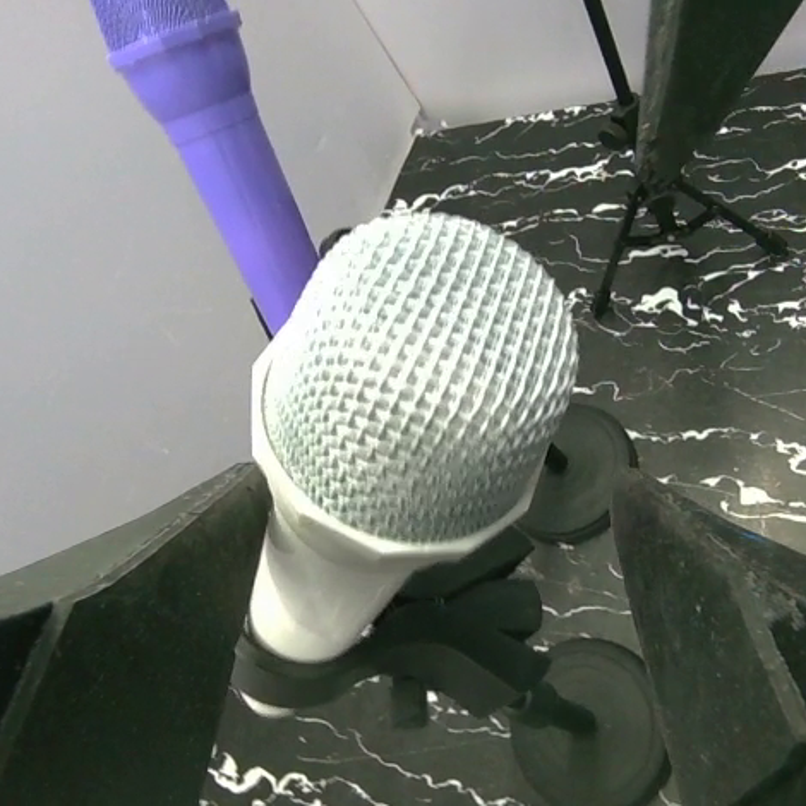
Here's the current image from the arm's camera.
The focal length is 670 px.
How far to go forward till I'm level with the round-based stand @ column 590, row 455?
220 millimeters
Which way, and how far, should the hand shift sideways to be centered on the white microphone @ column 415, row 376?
3 millimeters to the left
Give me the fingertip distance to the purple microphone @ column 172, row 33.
187 millimeters
